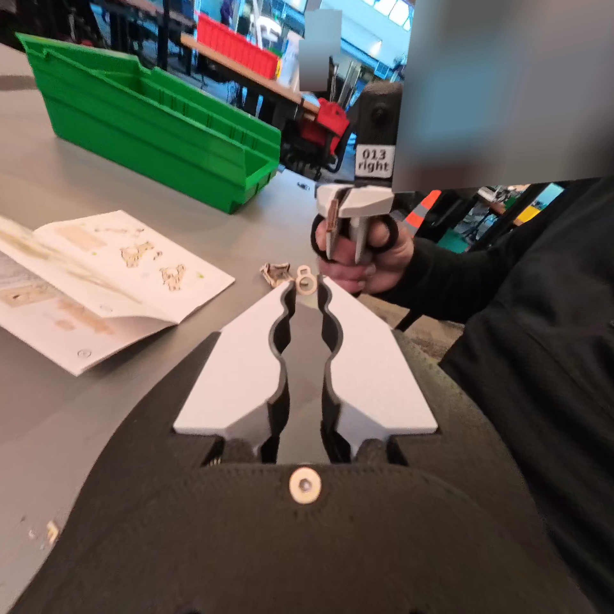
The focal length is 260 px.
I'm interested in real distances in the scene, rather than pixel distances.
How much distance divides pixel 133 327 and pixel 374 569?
211 mm

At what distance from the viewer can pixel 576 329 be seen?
0.191 m

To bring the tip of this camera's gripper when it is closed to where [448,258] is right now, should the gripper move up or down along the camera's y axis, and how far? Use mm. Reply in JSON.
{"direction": "up", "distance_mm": 48}

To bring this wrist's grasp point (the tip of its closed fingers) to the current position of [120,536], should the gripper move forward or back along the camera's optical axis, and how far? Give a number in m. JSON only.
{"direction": "back", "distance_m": 0.109}

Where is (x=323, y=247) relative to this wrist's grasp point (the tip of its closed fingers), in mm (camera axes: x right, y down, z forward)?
(15, -40, 87)

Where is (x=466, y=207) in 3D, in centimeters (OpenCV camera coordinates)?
(154.6, -96.1, 249.4)

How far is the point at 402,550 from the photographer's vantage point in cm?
4.1

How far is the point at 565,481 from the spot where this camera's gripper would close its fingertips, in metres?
0.194

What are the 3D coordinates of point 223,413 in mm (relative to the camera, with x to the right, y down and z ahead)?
(-22, 27, 66)

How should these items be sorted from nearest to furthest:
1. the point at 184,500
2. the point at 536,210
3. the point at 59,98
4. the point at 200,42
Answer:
1. the point at 184,500
2. the point at 59,98
3. the point at 200,42
4. the point at 536,210

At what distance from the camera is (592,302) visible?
0.630 feet

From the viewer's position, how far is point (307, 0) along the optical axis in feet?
13.447

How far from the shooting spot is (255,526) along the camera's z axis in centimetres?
4.4

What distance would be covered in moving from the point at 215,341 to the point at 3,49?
0.885 meters

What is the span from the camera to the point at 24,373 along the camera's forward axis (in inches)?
6.44

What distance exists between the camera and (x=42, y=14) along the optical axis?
6.487ft

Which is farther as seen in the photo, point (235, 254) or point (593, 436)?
point (235, 254)

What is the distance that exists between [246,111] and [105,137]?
1.473m

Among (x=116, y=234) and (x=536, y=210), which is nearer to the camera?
(x=116, y=234)

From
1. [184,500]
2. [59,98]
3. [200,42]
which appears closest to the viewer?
[184,500]

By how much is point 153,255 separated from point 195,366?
25.0 centimetres

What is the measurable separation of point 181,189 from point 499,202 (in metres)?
2.654

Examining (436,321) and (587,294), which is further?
(436,321)

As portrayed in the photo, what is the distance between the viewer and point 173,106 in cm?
48.9

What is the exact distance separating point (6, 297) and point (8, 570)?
5.78 inches

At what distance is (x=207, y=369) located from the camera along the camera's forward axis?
7.9 cm

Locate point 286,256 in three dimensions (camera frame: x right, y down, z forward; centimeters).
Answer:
(-3.1, -7.5, 38.4)
